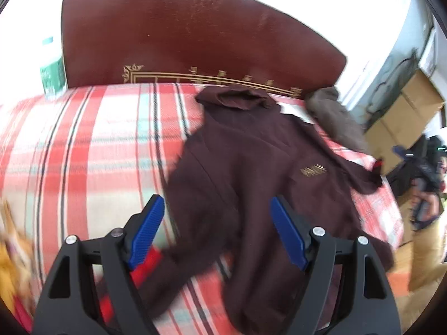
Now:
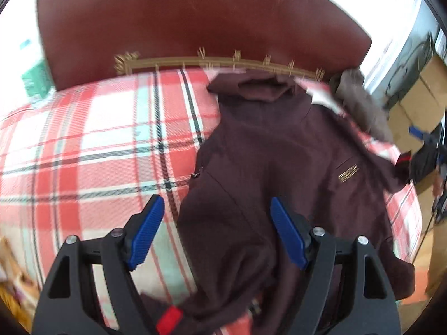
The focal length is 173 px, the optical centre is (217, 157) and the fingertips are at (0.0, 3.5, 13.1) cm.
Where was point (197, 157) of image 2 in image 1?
[184, 146]
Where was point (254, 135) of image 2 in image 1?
[230, 134]
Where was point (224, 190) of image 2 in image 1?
[203, 169]
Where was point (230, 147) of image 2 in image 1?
[210, 141]
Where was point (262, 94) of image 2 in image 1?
[238, 104]
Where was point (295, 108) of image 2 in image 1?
[266, 115]
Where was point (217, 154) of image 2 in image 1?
[200, 146]
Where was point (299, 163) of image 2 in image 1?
[266, 157]
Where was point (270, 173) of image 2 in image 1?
[241, 162]
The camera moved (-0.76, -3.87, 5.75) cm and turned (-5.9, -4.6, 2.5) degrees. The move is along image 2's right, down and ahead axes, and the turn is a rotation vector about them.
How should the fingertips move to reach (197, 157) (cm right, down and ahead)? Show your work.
Match in image 1: (184, 146)
Lens distortion: small
Without the rotation = (184, 146) rotated by (5.9, 4.6, -2.5) degrees = (197, 129)
Disparity in y = 129 − 157 = -28 px
Pixels from centre = 129 − 157 = -28 px
Depth = (focal length × move down − pixels from centre × move ahead) / disparity = (173 × (-3.87) − (-28) × 5.75) / (-28) = (-669.51 − (-161)) / (-28) = -508.51 / (-28) = 18.2 cm
Right of the camera = (x − centre x) × depth / focal length = (197 − 217) × 18.2 / 173 = -2.1 cm
Down from the camera = (y − centre y) × depth / focal length = (157 − 157) × 18.2 / 173 = 0.0 cm
Offset = (right, down, depth) − fingertips = (-2.1, 0.0, 18.2) − (0.0, 3.5, 13.1) = (-2.1, -3.5, 5.1) cm
Between the fingers? no
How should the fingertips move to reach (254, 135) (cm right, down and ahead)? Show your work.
Match in image 1: (230, 134)
Lens distortion: small
Without the rotation = (230, 134) rotated by (5.9, 4.6, -2.5) degrees = (243, 114)
Disparity in y = 114 − 135 = -21 px
Pixels from centre = 114 − 157 = -43 px
Depth = (focal length × move down − pixels from centre × move ahead) / disparity = (173 × (-3.87) − (-43) × 5.75) / (-21) = (-669.51 − (-247.25)) / (-21) = -422.26 / (-21) = 20.1 cm
Right of the camera = (x − centre x) × depth / focal length = (254 − 217) × 20.1 / 173 = 4.3 cm
Down from the camera = (y − centre y) × depth / focal length = (135 − 157) × 20.1 / 173 = -2.6 cm
Offset = (right, down, depth) − fingertips = (4.3, -2.6, 20.1) − (0.0, 3.5, 13.1) = (4.3, -6.1, 7.0) cm
Between the fingers? no
